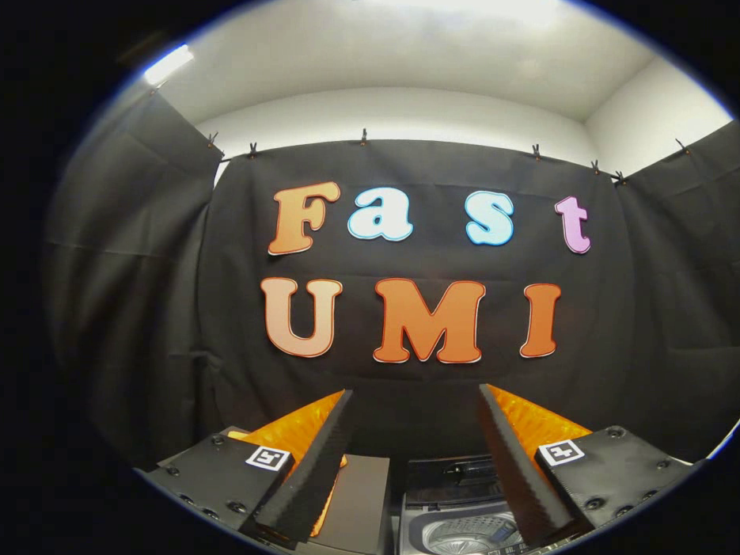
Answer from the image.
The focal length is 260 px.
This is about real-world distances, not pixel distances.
### For the log: distance between point (575, 340) and point (532, 241)?
Somewhere around 50.8 cm.

### Which is at less depth: point (533, 167) or point (575, 340)?
Point (575, 340), I think.

### Work out how far point (522, 179) is from the camera's viewpoint.
Maybe 91.0 cm.

